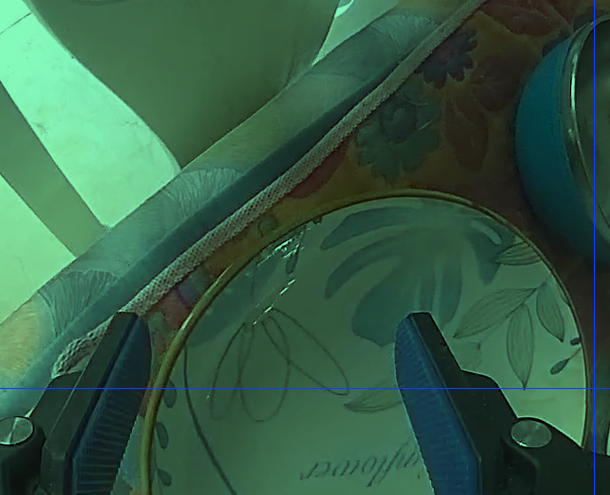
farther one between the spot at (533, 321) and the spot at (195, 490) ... spot at (533, 321)
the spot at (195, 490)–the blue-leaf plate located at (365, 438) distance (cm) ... 7.1
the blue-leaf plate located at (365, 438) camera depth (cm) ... 21.6
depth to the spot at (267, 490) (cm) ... 20.0
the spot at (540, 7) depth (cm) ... 27.2
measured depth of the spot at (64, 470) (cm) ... 7.0
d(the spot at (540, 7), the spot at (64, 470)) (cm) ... 31.0
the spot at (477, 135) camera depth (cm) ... 25.0
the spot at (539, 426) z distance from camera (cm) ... 7.7
